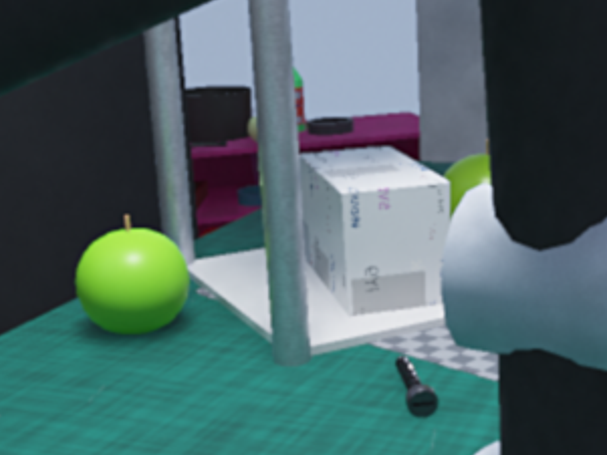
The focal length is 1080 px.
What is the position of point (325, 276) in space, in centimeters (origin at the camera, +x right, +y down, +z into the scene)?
(1.5, 3.2, 69.8)

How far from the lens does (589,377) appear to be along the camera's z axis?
1.129 feet

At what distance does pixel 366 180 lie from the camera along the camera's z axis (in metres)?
0.651

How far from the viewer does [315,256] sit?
725mm

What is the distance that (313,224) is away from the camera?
0.720 meters

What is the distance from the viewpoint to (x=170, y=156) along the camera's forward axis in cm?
75.0

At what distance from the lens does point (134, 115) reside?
115.3 cm

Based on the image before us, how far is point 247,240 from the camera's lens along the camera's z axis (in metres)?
0.851

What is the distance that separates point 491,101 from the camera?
33.3 centimetres

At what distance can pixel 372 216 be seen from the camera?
631 millimetres
